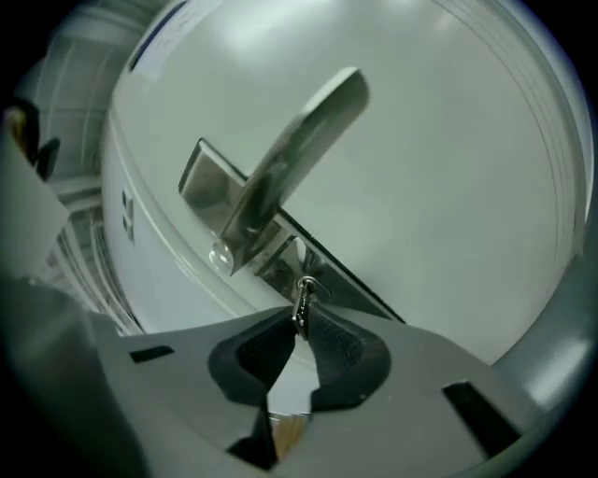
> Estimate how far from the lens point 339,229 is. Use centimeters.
Roughly 11.8 cm
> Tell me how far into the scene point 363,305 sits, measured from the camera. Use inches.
Roughly 5.1 in
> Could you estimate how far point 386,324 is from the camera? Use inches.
Roughly 2.5 in
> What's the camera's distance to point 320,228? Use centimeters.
Roughly 12.0 cm
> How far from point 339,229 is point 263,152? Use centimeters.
Roughly 9.3 cm
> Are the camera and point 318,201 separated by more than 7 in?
No
